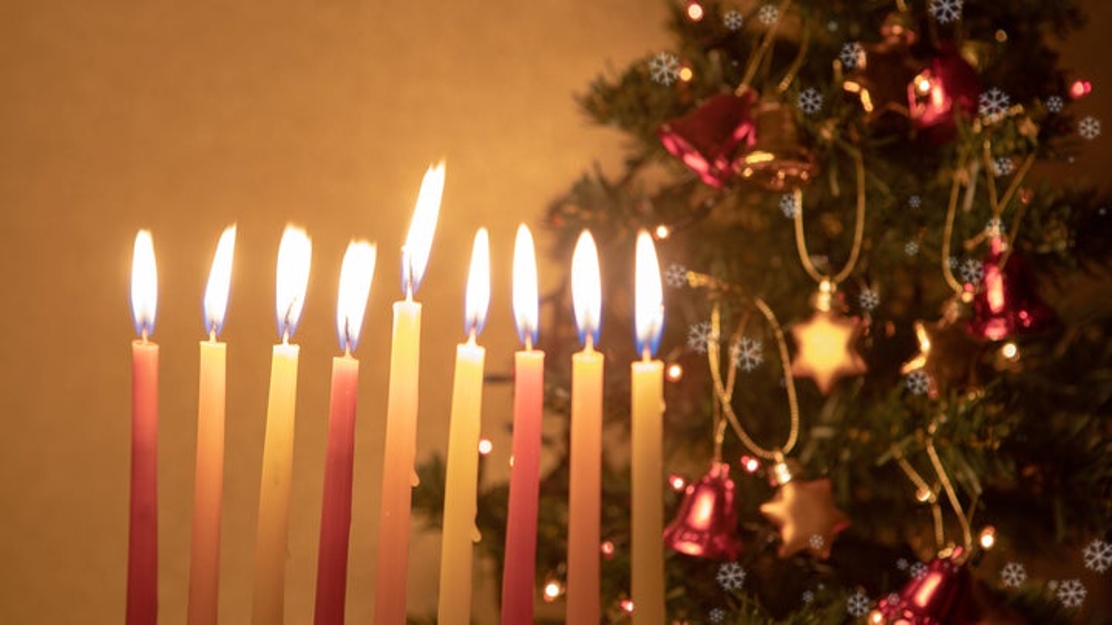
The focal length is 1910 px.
Quick one: depth of the red bell ornament near (1007, 297)?
It's 77.9 centimeters away.

Which is further into the scene, the gold star ornament near (805, 517) or the candle flame near (422, 229)?
The gold star ornament is farther.

I want to know how far the red bell ornament near (1007, 297) is from the gold star ornament near (805, 517).
~12.3 centimeters

To pick up the gold star ornament near (805, 517), how wide is it across?
Roughly 3.5 centimeters.

Give an estimate of the overall length of the red bell ornament near (1007, 297).
around 4.1 centimeters

Give me a length estimate for the candle flame near (422, 229).
It comes to about 4.1 centimeters.

